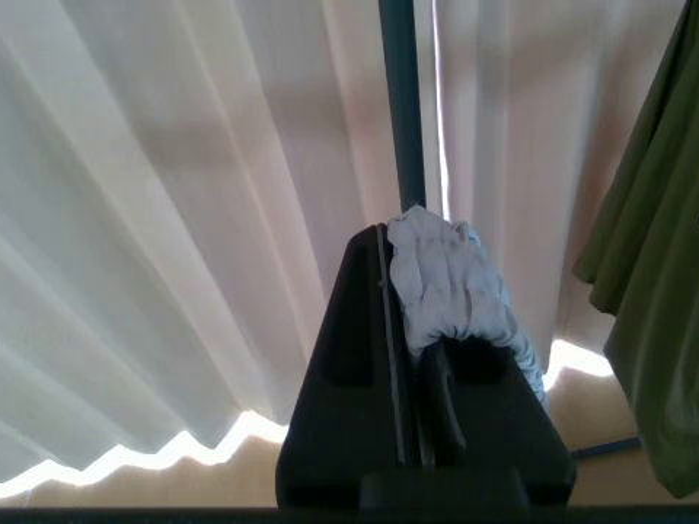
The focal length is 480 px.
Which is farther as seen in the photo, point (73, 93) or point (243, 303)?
point (243, 303)

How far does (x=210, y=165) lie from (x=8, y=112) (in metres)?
0.198

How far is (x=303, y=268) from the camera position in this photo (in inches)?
27.23

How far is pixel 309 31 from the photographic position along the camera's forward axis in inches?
18.24

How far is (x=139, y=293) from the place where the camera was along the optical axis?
0.686 meters

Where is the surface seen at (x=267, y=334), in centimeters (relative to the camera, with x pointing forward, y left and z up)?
(79.6, 13.7, -12.1)

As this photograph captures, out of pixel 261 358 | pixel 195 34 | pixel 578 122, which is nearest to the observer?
pixel 195 34

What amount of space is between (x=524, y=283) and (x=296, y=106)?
50.6 cm

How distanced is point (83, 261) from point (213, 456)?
2.061 feet

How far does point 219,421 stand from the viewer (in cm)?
101.0

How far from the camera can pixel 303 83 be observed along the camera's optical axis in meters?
0.496

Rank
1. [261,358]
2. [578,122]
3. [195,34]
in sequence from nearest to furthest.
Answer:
[195,34] < [578,122] < [261,358]

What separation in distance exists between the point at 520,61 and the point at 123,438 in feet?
3.367

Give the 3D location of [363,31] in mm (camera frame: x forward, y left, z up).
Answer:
(472, -14, 232)

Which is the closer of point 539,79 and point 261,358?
point 539,79

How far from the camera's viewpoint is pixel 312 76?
1.621ft

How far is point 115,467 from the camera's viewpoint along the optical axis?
3.577ft

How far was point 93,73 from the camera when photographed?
456 millimetres

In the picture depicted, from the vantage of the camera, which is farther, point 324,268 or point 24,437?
point 24,437

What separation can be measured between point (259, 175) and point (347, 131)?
0.116 m

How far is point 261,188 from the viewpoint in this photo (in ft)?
1.907

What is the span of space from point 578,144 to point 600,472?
0.684 meters

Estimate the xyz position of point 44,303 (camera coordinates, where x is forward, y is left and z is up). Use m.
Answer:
(0.673, 0.431, -0.059)
